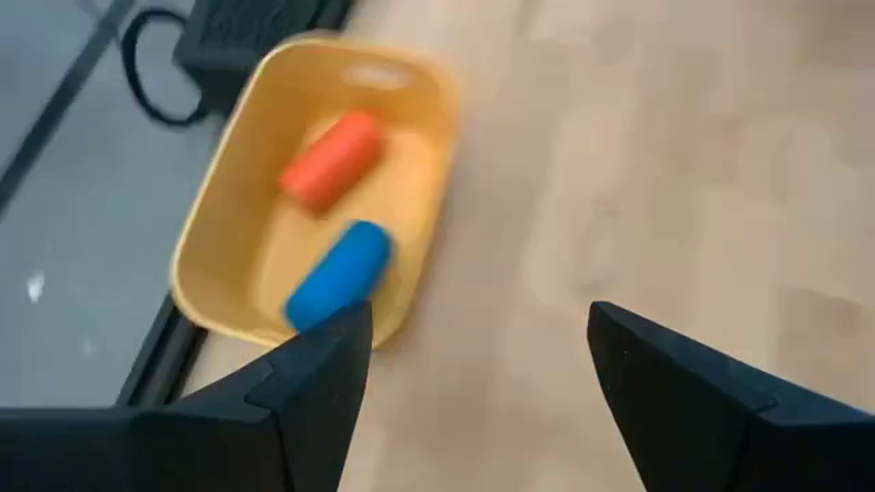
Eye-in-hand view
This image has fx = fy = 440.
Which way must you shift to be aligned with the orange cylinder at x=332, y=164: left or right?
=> Left
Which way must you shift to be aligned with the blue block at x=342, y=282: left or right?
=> Left
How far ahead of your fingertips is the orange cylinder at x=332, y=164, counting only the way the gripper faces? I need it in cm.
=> 13.9cm
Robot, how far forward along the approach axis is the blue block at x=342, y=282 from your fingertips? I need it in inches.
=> 3.3in
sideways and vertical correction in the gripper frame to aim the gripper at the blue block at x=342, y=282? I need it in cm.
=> Left by 5.4cm, down by 2.5cm
